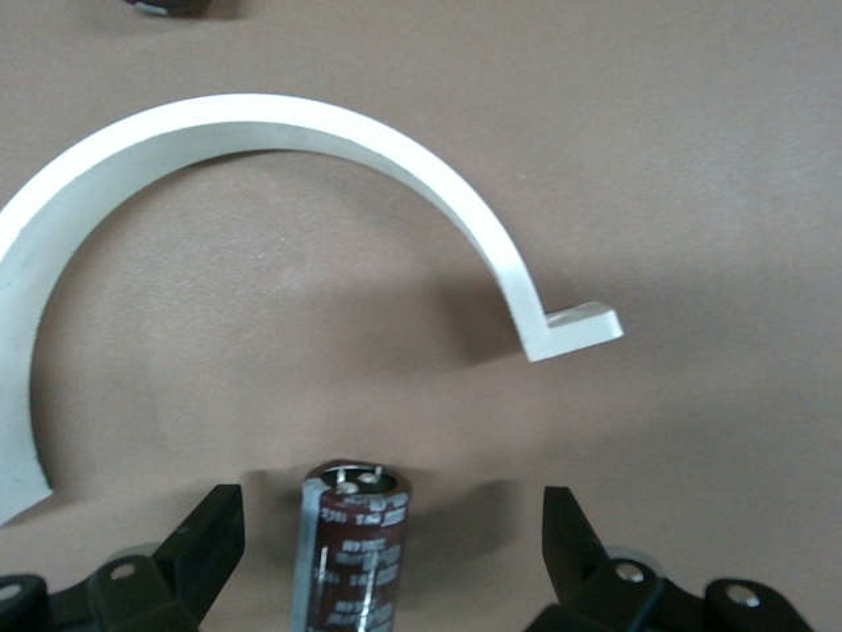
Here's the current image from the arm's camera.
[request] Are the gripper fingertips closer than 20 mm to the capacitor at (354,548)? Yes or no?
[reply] No.
